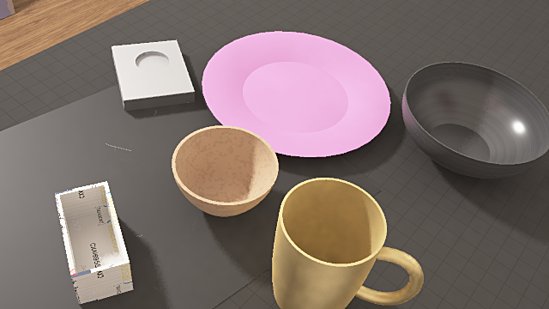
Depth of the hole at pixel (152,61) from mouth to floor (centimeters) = 0.4
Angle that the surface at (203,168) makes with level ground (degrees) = 56
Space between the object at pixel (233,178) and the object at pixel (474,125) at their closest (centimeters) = 14.7
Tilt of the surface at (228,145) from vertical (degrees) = 24
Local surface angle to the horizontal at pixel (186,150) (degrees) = 75
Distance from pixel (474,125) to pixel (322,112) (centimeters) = 17.5
